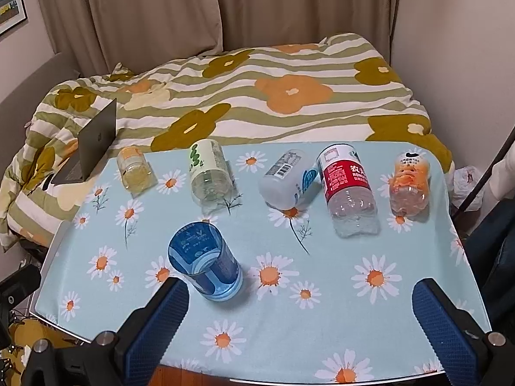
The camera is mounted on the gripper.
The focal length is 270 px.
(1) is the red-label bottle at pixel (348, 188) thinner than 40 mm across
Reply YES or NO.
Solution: NO
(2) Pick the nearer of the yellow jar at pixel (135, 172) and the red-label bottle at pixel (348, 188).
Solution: Comparing the yellow jar at pixel (135, 172) and the red-label bottle at pixel (348, 188), the smaller distance from the camera belongs to the red-label bottle.
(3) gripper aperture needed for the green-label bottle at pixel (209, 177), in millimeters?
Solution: To grasp the green-label bottle at pixel (209, 177), the gripper must open about 61 mm.
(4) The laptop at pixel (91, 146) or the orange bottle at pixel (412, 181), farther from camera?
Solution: For the laptop at pixel (91, 146) versus the orange bottle at pixel (412, 181), the deeper object is the laptop.
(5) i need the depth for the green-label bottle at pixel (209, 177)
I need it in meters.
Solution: The camera sees the green-label bottle at pixel (209, 177) at a depth of 0.373 m.
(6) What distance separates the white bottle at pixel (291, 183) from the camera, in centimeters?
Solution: The white bottle at pixel (291, 183) sits 35.8 cm from the camera.
